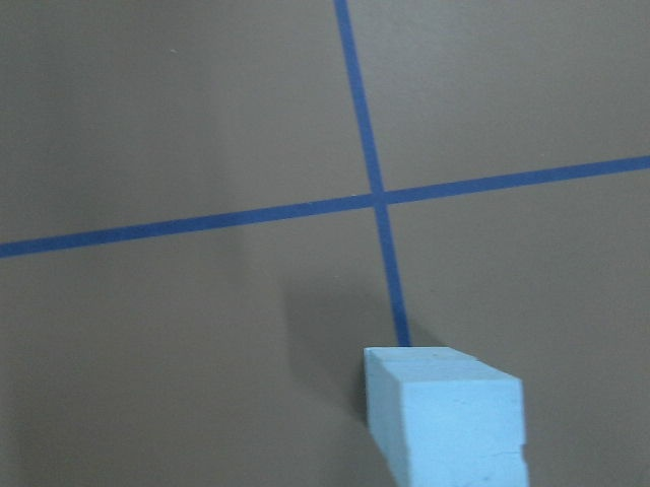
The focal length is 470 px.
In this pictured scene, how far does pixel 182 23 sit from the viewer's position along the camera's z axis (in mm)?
354

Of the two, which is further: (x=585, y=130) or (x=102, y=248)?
(x=585, y=130)

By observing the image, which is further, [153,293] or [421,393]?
[153,293]

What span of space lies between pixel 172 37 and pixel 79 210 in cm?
14.6

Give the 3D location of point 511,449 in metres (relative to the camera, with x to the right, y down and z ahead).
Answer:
(0.086, 0.094, 0.216)

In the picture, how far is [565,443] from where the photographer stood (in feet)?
1.135

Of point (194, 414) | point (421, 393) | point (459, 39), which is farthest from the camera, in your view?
point (459, 39)

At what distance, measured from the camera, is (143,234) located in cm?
34.2

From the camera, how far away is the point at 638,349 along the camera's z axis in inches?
13.93

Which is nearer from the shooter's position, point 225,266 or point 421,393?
point 421,393

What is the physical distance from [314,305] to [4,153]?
0.250m

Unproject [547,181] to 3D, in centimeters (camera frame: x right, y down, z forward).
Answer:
(17.0, -4.9, 36.0)

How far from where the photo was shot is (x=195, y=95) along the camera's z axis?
0.351 m

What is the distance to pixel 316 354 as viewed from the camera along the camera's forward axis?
1.121 feet

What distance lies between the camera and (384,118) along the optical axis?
357 mm

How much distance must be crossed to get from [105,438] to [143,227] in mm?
151

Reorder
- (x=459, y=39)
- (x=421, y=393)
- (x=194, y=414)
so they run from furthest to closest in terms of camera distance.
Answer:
(x=459, y=39)
(x=194, y=414)
(x=421, y=393)

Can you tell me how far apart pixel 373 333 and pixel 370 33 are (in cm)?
22.7

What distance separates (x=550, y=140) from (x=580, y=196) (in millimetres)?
48

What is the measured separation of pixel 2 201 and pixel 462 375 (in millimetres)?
332

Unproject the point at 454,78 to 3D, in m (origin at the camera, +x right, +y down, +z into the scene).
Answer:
(0.099, -0.128, 0.362)

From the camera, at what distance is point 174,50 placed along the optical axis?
35.3 cm

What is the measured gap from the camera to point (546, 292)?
35.4 centimetres
